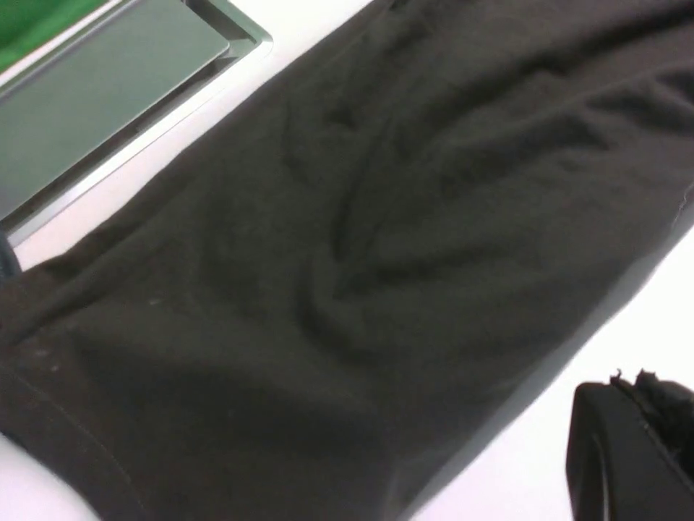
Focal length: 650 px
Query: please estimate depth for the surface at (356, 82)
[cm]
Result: 39.9 cm
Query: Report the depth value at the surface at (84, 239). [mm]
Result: 379 mm
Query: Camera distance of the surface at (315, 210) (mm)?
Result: 363 mm
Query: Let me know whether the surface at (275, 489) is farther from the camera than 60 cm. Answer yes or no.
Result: no
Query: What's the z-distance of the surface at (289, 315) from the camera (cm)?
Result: 33.8 cm
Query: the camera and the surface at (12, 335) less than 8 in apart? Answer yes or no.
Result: no
